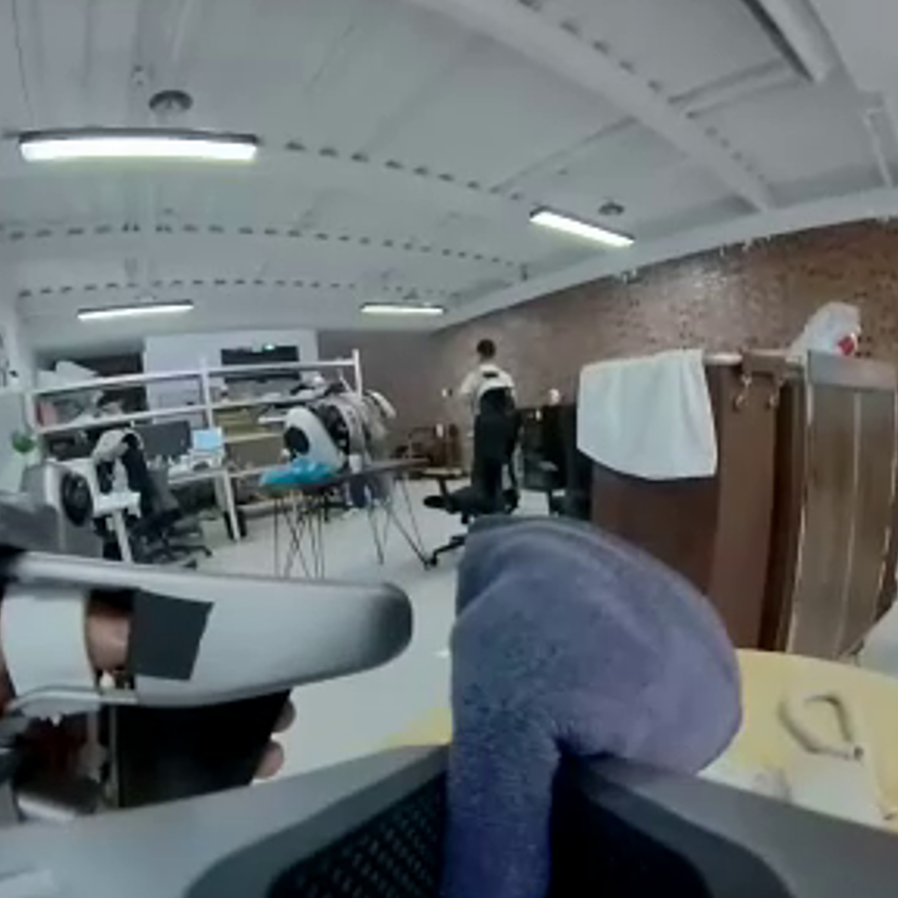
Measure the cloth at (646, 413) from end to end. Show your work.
Actual size ≈ 23.7 cm
Endpoints: (646, 357), (646, 478)
Size in pixels = 478 - 357 = 121 px
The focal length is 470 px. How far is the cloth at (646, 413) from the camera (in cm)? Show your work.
Distance from the camera = focal length × actual size / size in pixels = 470 × 23.7 / 121 = 92.1 cm
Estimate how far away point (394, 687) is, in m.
1.74
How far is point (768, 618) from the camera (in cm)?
102.8
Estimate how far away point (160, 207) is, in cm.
273.9
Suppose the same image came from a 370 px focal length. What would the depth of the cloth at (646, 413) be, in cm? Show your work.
Distance from the camera = focal length × actual size / size in pixels = 370 × 23.7 / 121 = 72.5 cm
